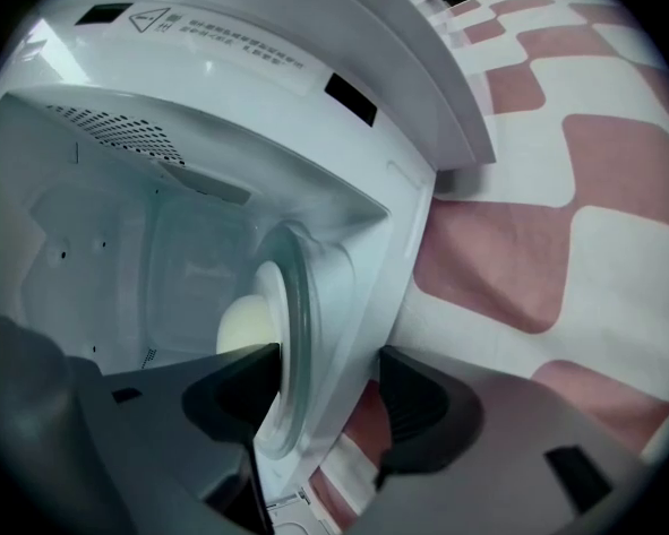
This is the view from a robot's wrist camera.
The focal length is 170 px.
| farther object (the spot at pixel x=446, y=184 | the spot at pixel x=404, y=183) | The spot at pixel x=446, y=184. |
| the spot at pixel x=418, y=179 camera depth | 7.5 centimeters. |
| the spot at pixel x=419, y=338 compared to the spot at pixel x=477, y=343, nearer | The spot at pixel x=477, y=343. |
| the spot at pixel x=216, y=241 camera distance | 23.0 centimeters. |
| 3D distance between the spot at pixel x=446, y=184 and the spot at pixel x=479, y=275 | 6.3 centimeters. |
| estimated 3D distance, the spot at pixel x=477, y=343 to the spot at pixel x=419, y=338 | 3.3 centimeters. |
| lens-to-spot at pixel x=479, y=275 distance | 7.4 centimeters. |
